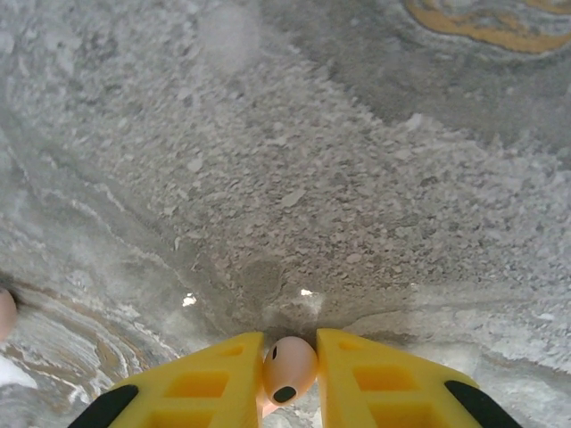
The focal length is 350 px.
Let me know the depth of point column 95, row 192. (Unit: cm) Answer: 8.3 cm
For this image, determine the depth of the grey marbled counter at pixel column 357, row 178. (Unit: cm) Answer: 7.5 cm
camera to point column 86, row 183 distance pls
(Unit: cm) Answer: 8.3 cm
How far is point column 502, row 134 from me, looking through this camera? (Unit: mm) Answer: 68 mm
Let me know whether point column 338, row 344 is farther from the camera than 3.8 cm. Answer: Yep
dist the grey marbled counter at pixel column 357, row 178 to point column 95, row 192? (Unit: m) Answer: 0.062 m
